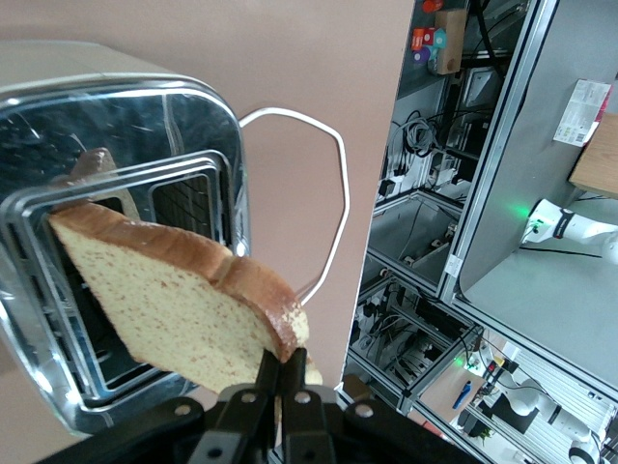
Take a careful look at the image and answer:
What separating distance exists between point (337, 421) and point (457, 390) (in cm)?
277.2

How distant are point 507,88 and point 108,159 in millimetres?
1131

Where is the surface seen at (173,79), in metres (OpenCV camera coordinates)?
(-0.074, -0.083, 0.200)

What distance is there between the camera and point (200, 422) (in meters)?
0.109

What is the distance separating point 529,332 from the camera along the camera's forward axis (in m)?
1.361

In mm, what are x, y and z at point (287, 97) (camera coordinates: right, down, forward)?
(-31, -174, 475)

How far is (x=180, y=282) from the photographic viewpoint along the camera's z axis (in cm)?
13.3

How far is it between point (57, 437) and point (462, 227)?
1.206 m

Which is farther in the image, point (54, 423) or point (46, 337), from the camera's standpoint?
point (54, 423)

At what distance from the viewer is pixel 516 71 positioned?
1000mm

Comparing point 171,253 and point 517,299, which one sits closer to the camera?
point 171,253

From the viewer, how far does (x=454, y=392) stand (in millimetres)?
2503

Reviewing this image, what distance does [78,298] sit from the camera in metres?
0.212

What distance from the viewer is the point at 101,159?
0.186 m

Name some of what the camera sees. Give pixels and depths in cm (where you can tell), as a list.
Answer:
- white cord [347, 194]
- bread [174, 304]: 14.4 cm

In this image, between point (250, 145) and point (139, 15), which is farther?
point (250, 145)

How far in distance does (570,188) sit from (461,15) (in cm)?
115.9

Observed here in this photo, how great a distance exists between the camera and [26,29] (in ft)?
0.927
